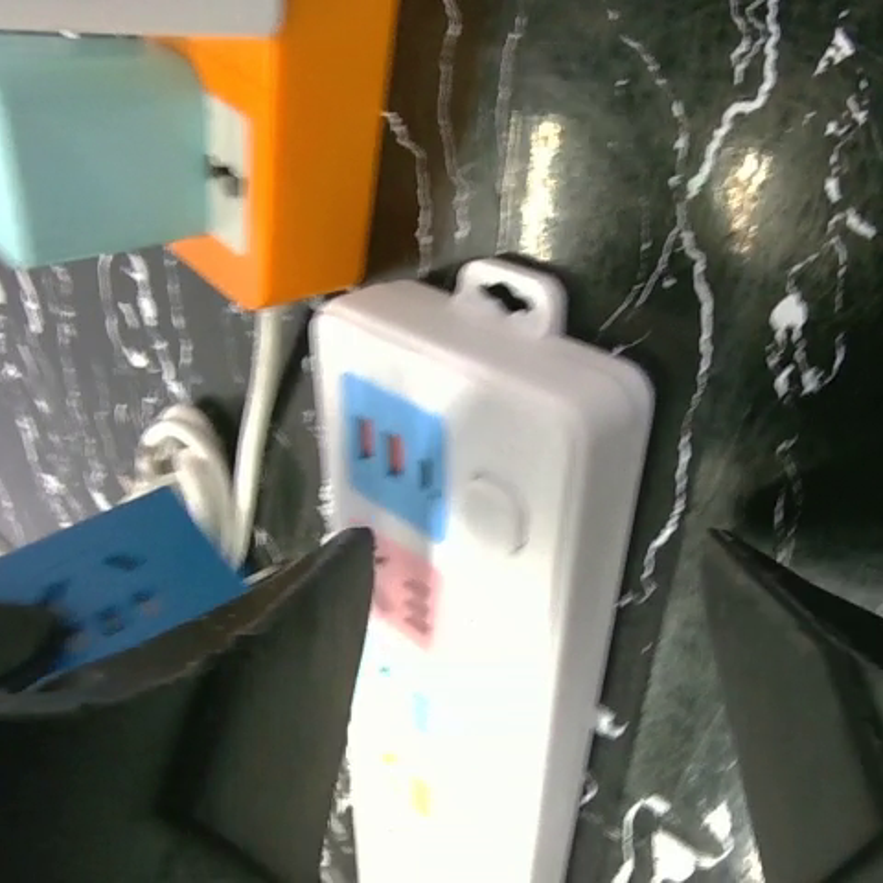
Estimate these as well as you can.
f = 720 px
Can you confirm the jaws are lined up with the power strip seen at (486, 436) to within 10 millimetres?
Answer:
No.
